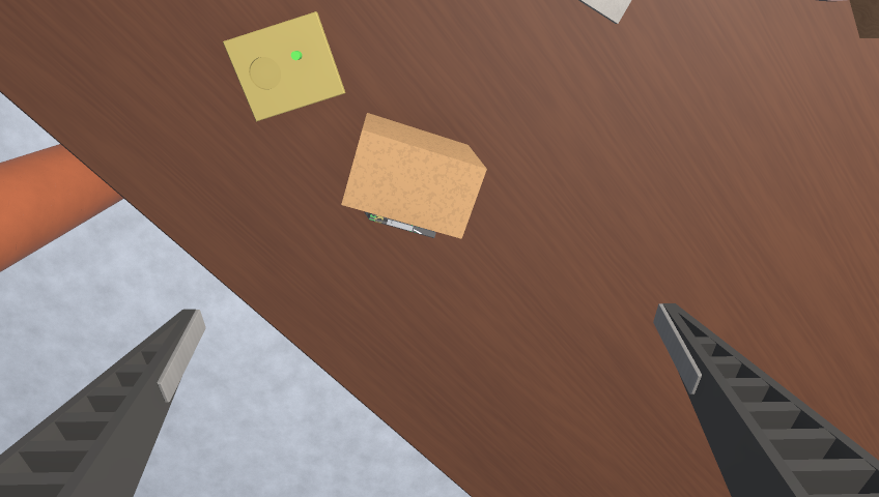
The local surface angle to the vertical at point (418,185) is 90 degrees.
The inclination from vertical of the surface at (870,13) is 0 degrees.
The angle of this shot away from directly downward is 22 degrees.
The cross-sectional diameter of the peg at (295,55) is 6 millimeters.
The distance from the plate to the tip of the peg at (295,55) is 10 millimeters.
